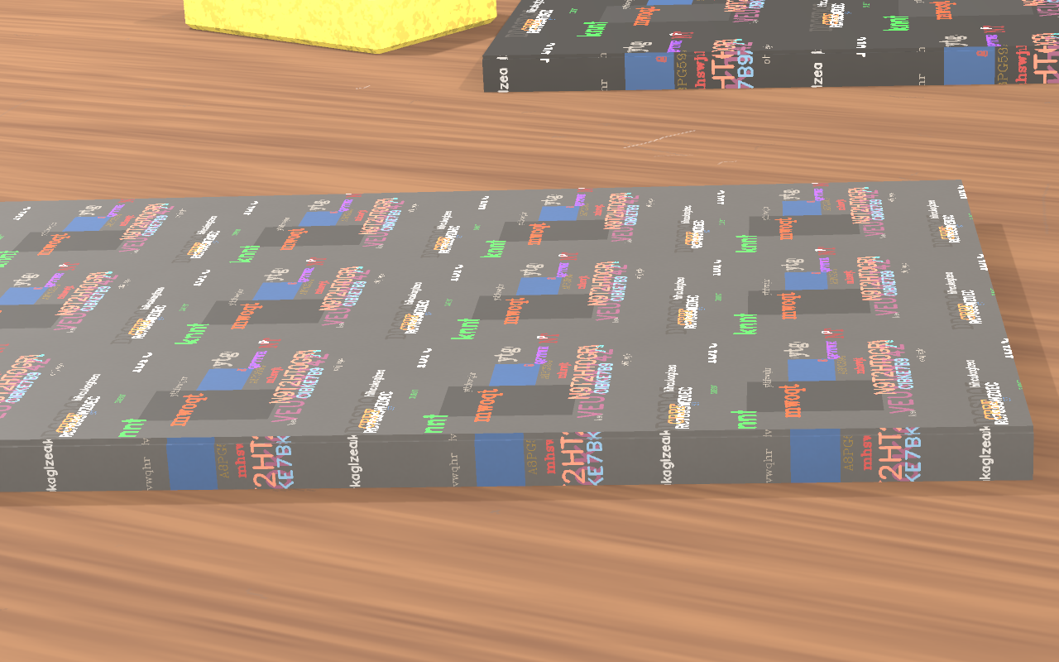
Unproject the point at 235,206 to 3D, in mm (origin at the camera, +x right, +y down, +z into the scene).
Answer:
(-69, -29, 589)

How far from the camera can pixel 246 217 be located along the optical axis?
57.9 cm

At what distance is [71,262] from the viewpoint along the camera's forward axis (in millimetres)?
551

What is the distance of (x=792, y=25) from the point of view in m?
0.75

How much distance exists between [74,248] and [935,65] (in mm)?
270

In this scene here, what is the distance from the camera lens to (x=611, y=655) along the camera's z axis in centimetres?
37.4

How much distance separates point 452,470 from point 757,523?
0.06m

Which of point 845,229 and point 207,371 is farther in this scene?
point 845,229

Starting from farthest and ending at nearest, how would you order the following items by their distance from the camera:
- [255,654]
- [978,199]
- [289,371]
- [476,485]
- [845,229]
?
[978,199]
[845,229]
[289,371]
[476,485]
[255,654]

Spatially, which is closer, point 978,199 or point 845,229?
point 845,229

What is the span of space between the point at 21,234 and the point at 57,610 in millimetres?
192

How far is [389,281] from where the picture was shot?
52.6 cm

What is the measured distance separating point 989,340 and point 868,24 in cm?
28.9

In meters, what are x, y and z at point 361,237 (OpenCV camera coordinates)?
(-0.037, -0.021, 0.559)

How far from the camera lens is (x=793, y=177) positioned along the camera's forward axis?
0.63m

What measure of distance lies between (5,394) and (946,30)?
0.36 m

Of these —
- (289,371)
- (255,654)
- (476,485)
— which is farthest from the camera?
(289,371)

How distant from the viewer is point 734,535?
41.4 centimetres

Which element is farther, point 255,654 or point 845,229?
point 845,229

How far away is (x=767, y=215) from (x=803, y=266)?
0.04 meters

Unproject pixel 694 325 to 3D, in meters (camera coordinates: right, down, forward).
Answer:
(0.032, -0.001, 0.489)

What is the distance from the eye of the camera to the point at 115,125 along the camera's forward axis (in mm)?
715

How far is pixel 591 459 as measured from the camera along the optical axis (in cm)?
43.7
